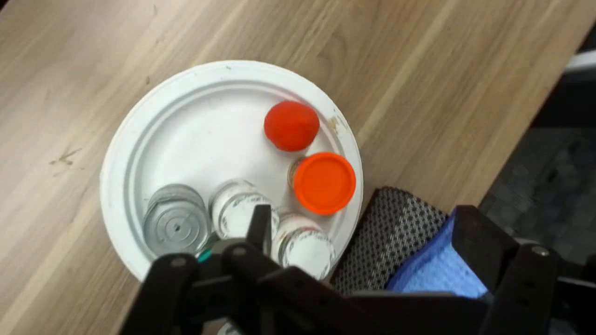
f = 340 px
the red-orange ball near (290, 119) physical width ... 1.7 inches.
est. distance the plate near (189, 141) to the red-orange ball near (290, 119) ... 3.5 inches.
